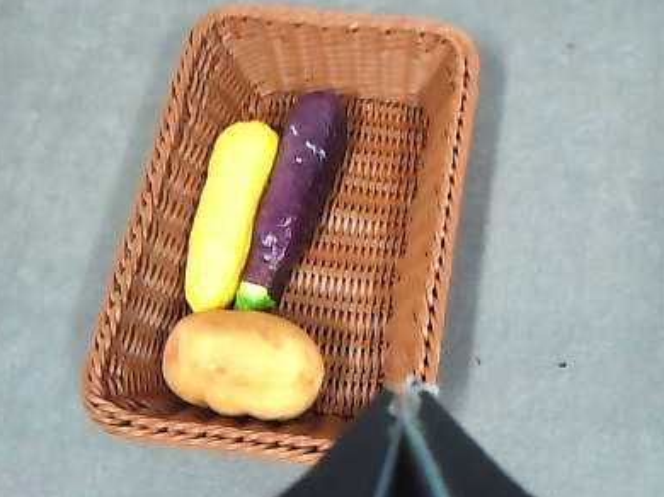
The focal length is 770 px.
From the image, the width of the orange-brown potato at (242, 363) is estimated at 5.9 cm.
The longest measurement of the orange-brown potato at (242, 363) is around 9.2 cm.
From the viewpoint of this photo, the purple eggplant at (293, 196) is 48.1 cm away.
